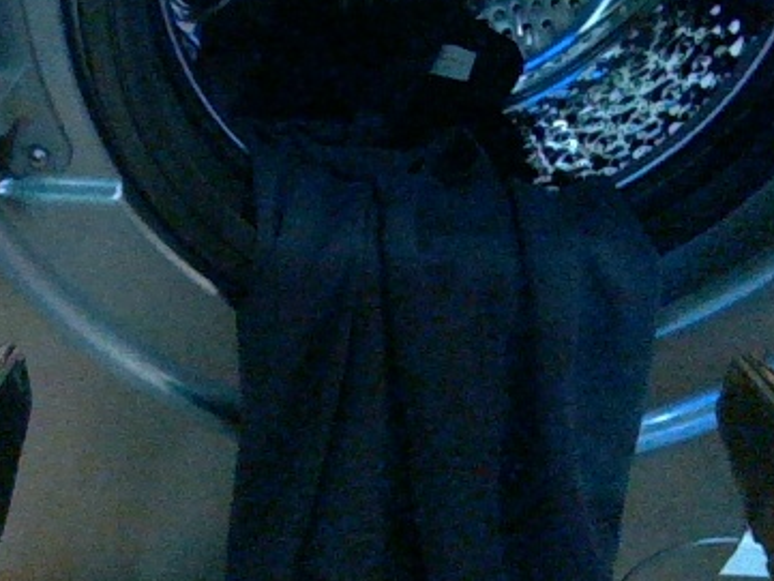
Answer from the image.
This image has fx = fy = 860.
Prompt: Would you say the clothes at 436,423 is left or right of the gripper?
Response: right

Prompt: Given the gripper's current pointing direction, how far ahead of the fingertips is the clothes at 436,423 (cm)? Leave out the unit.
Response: 21.7

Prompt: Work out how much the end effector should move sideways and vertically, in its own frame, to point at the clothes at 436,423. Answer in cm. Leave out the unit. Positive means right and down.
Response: [6.0, 21.3]

